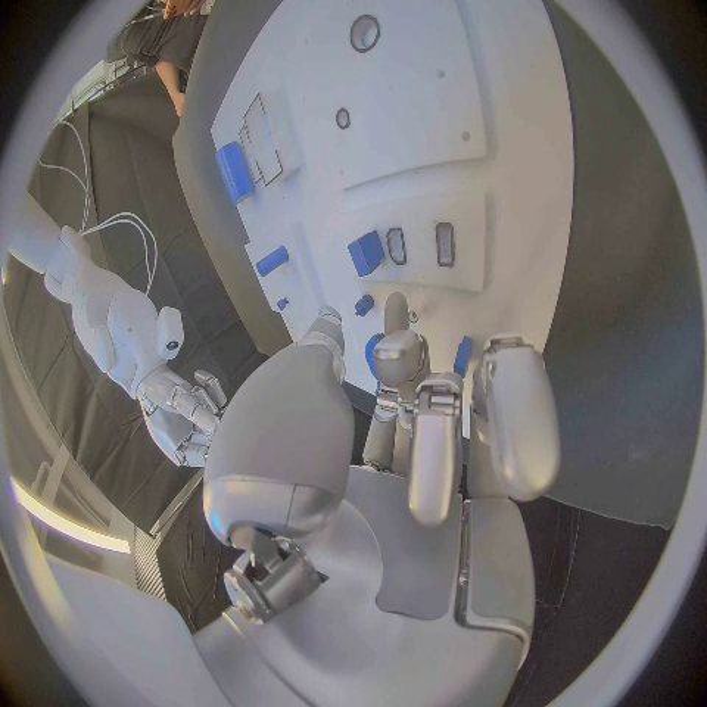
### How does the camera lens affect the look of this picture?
The view is wide and curved like a fisheye, with dark corners.

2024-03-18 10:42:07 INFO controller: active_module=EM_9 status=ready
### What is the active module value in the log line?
The active module is EM_9.

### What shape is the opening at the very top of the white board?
Round

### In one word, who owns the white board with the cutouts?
Unknown

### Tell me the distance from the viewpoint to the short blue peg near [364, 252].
About 132 millimetres

